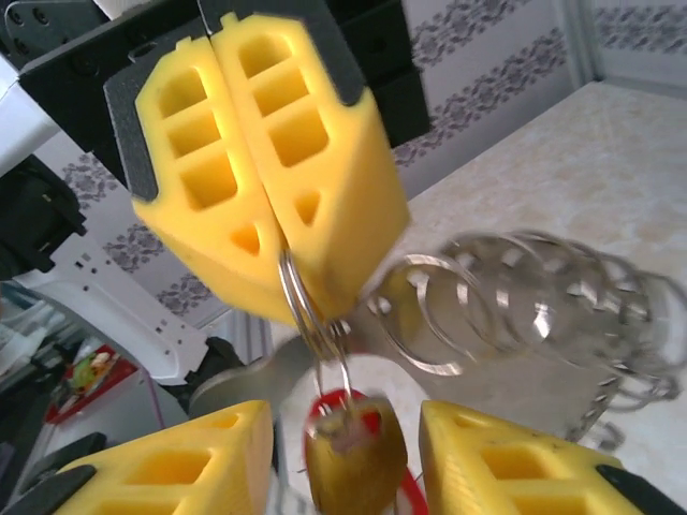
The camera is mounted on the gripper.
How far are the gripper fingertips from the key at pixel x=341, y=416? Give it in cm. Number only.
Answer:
0.7
